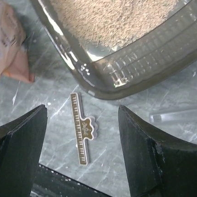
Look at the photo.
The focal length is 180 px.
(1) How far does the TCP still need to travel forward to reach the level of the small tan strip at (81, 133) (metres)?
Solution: Still 0.077 metres.
